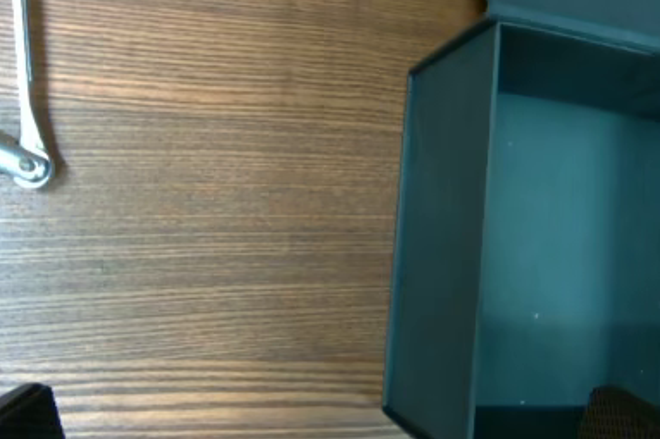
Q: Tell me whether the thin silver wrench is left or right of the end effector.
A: Left
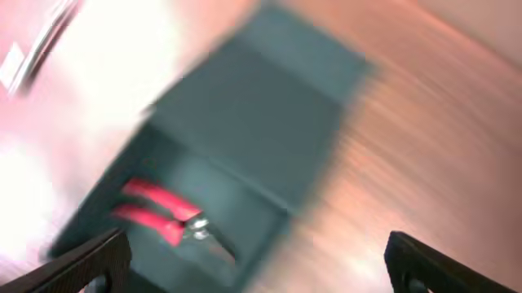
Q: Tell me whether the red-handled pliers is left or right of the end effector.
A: Left
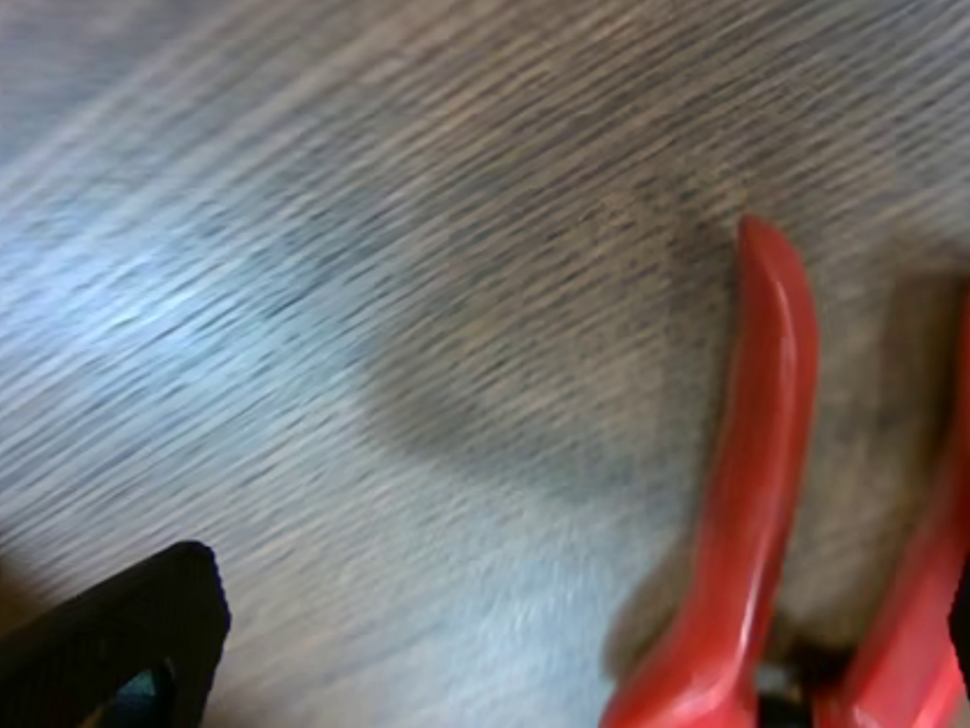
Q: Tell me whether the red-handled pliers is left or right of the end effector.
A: Right
